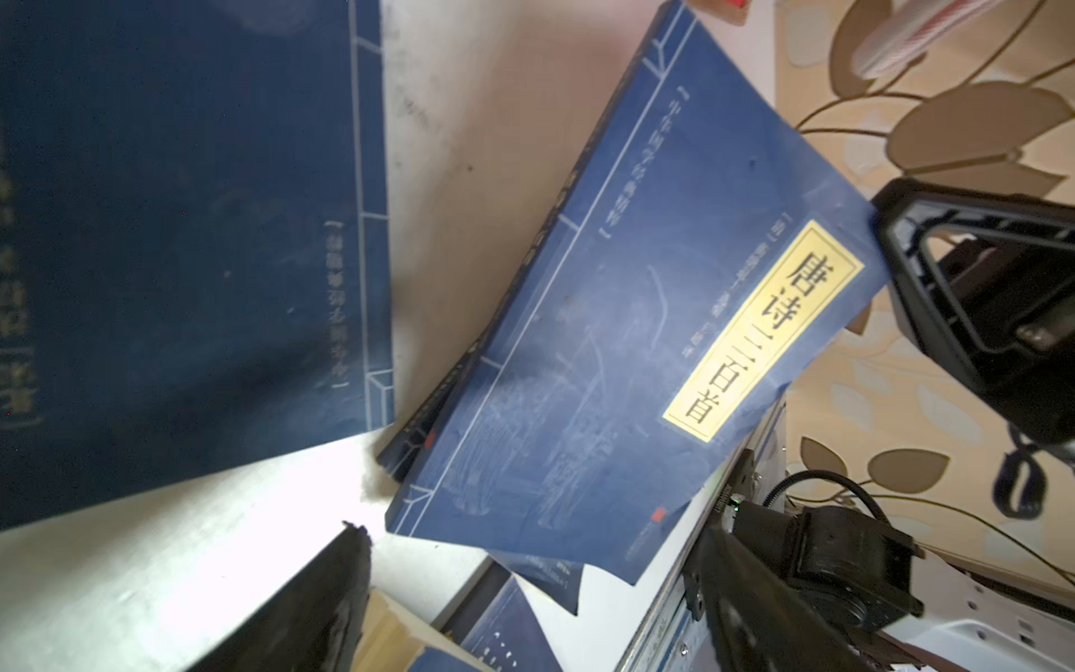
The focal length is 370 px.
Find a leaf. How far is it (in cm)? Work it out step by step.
Location: (905, 470)
Endpoints: (908, 448), (908, 493)
Apparent span = 493 - 448 = 45 px
Real span ≈ 6.9 cm
Depth = focal length × real span / apparent span = 370 × 6.9 / 45 = 56.7 cm
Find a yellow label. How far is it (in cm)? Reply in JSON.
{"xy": [815, 269], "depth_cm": 15.9}
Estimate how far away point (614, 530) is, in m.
0.19
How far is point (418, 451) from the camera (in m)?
0.14
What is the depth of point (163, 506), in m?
0.10
